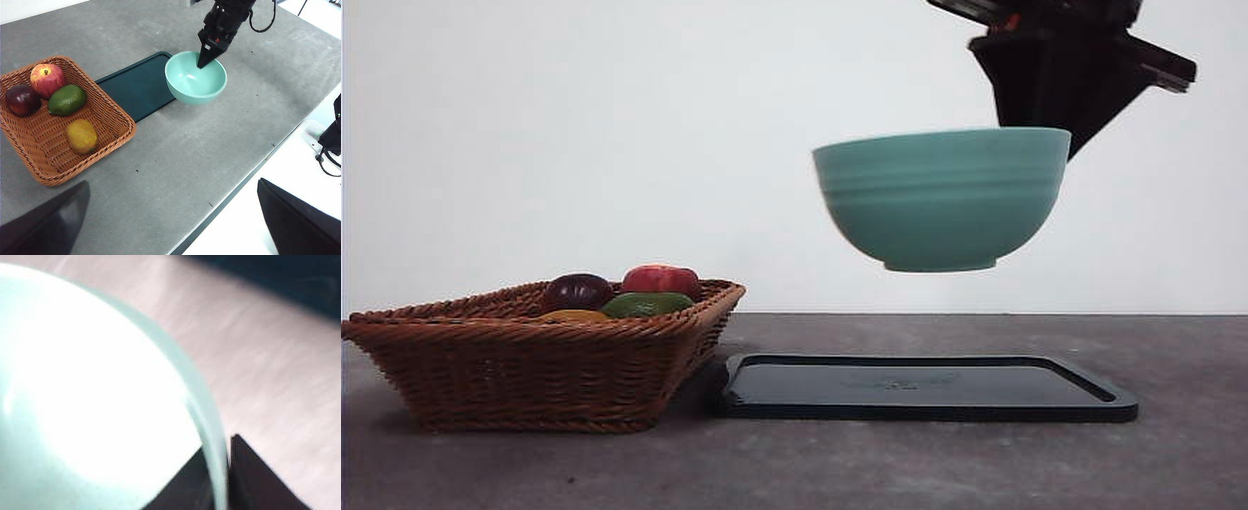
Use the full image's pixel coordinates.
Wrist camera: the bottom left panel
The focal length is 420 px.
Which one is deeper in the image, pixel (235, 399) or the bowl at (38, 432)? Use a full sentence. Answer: In this photo, of the bowl at (38, 432) and pixel (235, 399), the more distant one is pixel (235, 399).
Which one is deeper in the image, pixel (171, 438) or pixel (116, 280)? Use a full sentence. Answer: In this photo, of pixel (116, 280) and pixel (171, 438), the more distant one is pixel (116, 280).
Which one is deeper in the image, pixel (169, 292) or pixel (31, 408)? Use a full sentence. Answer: In this photo, of pixel (31, 408) and pixel (169, 292), the more distant one is pixel (169, 292).
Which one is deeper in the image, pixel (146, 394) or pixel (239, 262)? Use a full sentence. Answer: In this photo, of pixel (239, 262) and pixel (146, 394), the more distant one is pixel (239, 262).
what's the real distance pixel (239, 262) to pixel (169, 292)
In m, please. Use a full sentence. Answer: The vector from pixel (239, 262) to pixel (169, 292) has a length of 0.044 metres.
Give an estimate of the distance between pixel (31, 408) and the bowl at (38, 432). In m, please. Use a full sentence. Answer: The distance separating pixel (31, 408) and the bowl at (38, 432) is roughly 0.010 metres.
